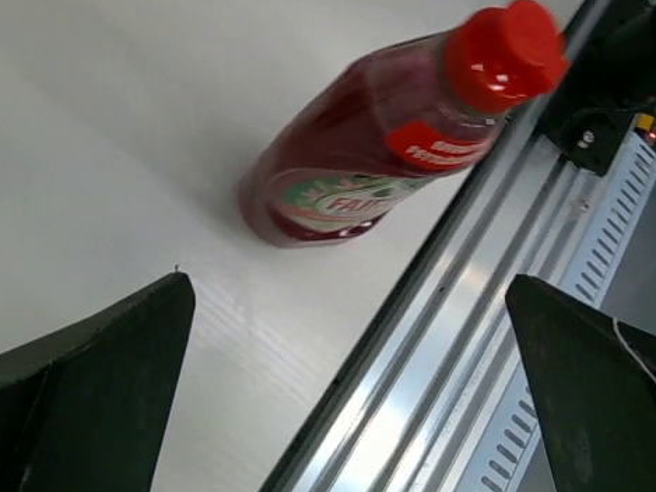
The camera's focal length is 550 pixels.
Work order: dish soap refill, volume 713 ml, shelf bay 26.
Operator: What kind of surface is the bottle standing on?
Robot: A plain, whitish flat surface
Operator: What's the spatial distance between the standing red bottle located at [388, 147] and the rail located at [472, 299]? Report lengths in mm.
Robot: 202 mm
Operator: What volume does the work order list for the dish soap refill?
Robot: The work order lists a volume of 713 ml.
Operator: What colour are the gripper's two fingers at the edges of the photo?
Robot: Black
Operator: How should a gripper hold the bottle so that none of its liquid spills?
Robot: Grip its body gently, keeping it upright
